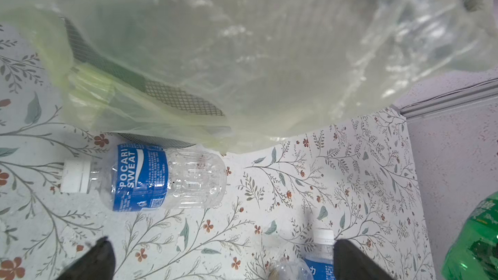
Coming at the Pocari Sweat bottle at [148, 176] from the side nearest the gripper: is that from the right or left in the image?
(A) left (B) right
(B) right
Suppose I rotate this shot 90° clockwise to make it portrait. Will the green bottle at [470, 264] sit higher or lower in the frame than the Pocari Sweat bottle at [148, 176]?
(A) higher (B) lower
(B) lower
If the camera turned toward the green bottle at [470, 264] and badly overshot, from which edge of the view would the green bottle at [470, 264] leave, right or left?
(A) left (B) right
(A) left
